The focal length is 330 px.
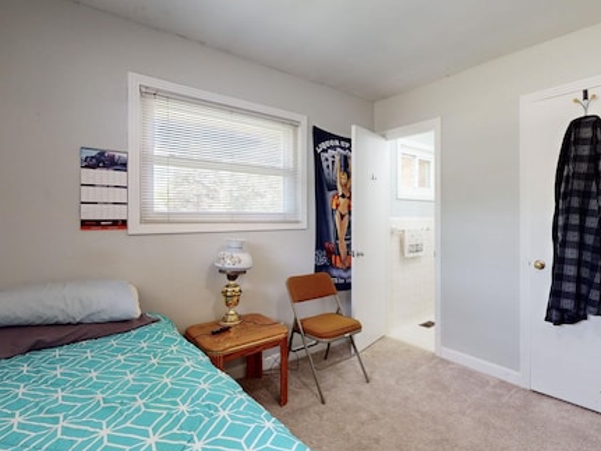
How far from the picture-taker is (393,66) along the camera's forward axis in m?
2.68

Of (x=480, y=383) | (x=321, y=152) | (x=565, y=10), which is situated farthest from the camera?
(x=321, y=152)

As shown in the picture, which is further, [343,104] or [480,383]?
[343,104]

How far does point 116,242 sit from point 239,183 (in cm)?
94

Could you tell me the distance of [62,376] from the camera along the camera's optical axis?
55.6 inches

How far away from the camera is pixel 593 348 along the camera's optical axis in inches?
80.4

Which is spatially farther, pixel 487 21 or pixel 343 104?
pixel 343 104

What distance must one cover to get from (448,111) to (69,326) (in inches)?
121

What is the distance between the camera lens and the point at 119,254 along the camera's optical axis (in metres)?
2.22

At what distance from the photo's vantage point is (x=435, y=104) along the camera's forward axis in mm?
2933

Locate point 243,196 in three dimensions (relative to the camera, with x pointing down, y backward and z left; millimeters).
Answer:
(-241, -2735, 441)

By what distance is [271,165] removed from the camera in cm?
288

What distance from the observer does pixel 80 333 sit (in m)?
1.76

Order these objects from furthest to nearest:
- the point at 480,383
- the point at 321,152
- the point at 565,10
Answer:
the point at 321,152 > the point at 480,383 > the point at 565,10

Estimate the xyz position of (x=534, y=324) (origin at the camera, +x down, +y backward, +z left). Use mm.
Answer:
(723, -2309, -1723)

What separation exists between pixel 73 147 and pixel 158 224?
25.2 inches

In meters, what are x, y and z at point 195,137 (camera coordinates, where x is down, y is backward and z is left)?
(-0.65, -2.51, 0.75)

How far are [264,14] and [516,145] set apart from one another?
2015mm

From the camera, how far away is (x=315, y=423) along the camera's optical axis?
2082 millimetres

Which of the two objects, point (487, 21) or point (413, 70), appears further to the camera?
point (413, 70)

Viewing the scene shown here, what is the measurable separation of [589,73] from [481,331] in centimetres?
203

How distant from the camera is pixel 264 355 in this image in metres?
2.83

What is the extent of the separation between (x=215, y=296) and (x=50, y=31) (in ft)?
6.21
